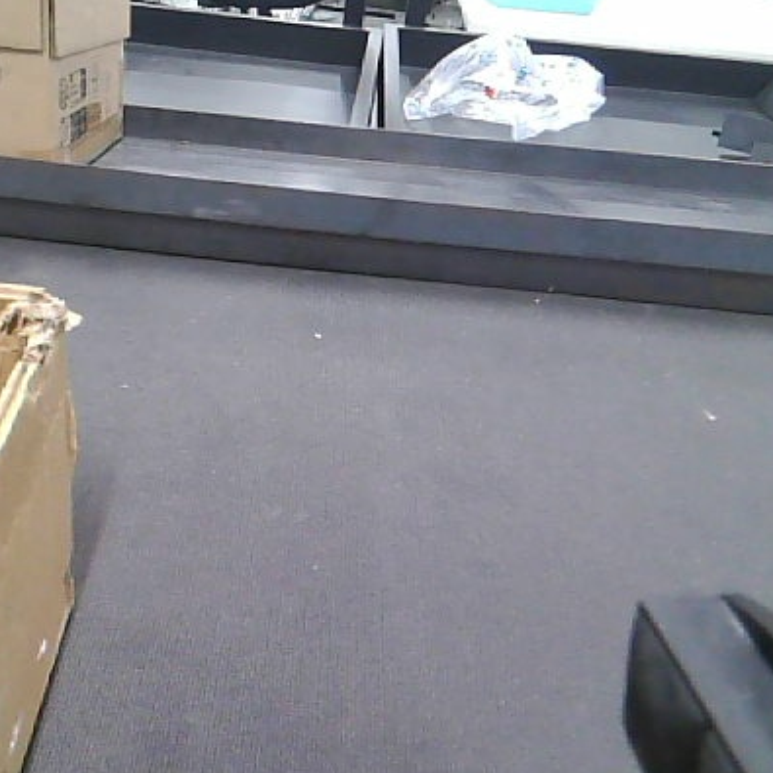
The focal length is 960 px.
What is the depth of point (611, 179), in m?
1.106
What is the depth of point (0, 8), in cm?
79.2
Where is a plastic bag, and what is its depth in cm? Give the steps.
Pixel: (492, 81)
Edge pixels: (429, 72), (601, 104)
Span in the image = √((601 - 429)² + (104 - 72)²) = 175 px
Real span ≈ 28.3 cm
Distance from the camera = focal length × real span / span in the image = 960 × 28.3 / 175 = 155.2 cm
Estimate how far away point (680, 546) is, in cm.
60.8
